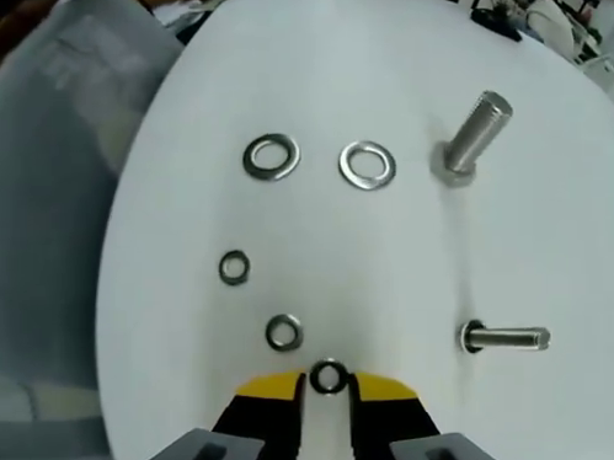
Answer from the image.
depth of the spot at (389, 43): 21 cm
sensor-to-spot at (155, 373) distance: 12 cm
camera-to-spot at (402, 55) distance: 20 cm
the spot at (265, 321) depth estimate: 13 cm
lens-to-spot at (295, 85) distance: 19 cm
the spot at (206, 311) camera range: 13 cm
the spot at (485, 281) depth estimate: 13 cm
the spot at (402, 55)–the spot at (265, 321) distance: 26 cm
